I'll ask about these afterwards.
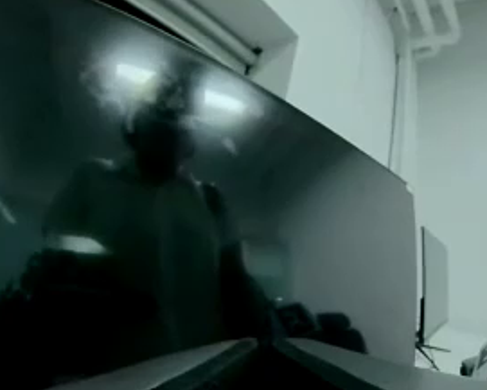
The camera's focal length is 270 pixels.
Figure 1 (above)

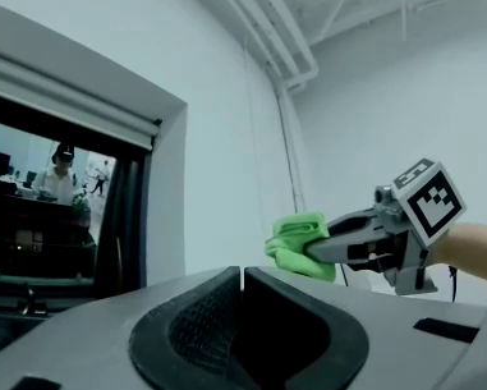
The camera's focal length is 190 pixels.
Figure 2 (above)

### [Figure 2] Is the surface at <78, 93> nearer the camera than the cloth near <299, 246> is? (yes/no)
No.

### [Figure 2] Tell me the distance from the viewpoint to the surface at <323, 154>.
171.1 cm.

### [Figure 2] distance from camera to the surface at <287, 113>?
163.2 cm.

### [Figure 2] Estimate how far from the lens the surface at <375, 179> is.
144.9 cm.

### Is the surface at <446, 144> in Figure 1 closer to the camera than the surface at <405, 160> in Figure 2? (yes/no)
No.

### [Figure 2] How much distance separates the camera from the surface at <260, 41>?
129.0 cm.

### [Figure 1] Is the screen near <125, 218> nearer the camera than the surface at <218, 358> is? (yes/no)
No.

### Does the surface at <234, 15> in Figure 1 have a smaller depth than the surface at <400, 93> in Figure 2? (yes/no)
Yes.

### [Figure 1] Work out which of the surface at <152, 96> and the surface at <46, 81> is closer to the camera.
The surface at <46, 81>.

